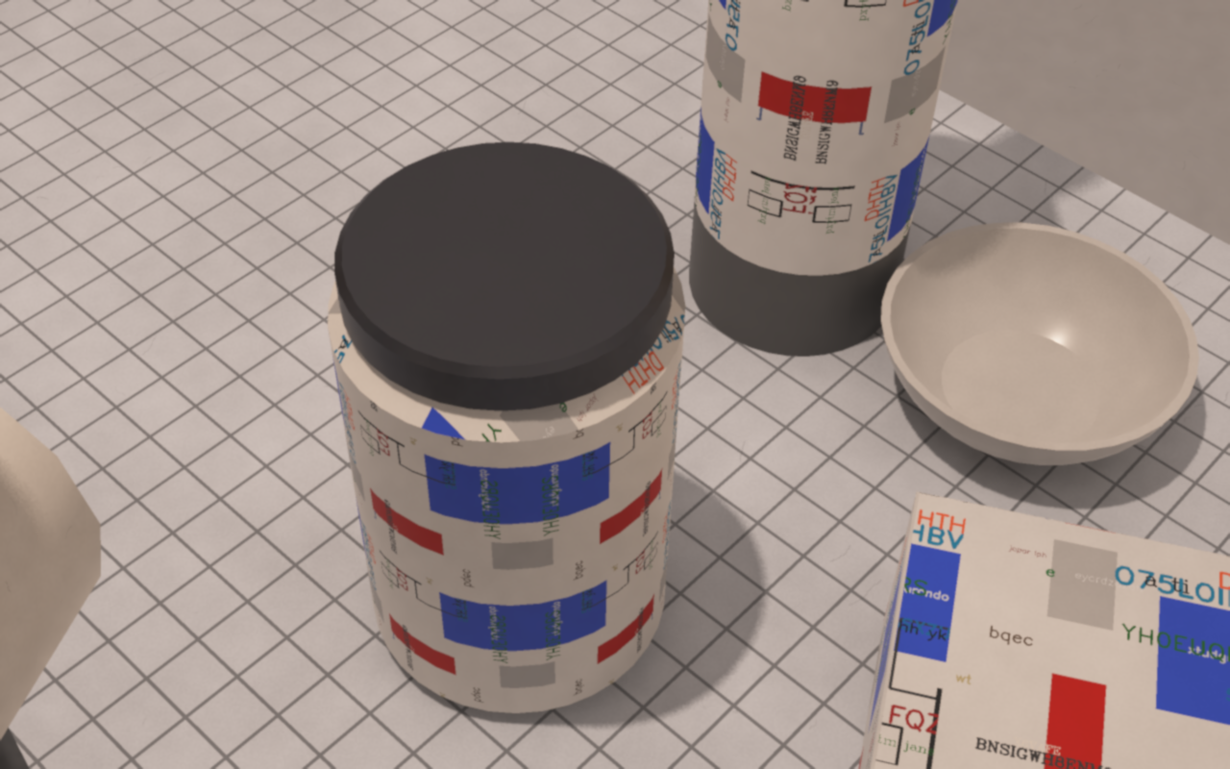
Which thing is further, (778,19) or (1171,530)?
(1171,530)

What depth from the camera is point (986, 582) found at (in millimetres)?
429

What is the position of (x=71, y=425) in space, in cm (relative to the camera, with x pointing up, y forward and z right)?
(-1.4, 54.5, -18.2)

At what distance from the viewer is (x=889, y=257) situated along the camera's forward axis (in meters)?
0.552

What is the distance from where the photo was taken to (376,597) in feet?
1.540

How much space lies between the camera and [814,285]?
0.546m

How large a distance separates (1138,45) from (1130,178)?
0.273 metres

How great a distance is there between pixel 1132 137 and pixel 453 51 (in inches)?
59.67

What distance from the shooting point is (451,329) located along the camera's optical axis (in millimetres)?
374

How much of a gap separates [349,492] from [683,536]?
10.9 centimetres

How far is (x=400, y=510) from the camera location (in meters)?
0.412

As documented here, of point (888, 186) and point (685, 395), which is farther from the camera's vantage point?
point (685, 395)

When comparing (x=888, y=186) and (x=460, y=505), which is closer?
(x=460, y=505)

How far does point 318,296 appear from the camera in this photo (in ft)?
1.927

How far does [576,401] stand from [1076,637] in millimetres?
147

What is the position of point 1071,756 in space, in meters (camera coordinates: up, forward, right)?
(-0.090, 0.396, 0.111)

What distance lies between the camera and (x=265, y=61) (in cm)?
67.8

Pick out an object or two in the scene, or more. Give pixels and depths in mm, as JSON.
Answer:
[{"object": "jar", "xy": [510, 418], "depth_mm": 377}]
